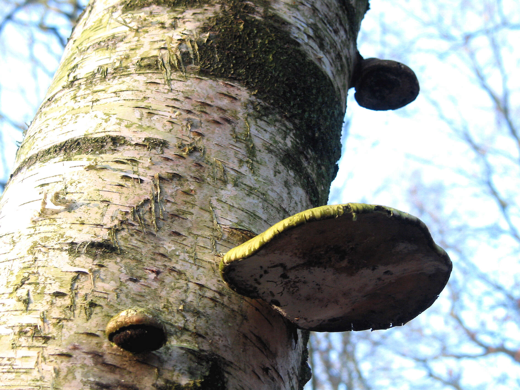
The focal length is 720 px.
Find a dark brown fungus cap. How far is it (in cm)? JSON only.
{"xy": [341, 267], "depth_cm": 51.8}
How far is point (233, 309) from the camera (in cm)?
50.6
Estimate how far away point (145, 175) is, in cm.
53.3
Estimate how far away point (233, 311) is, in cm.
50.5
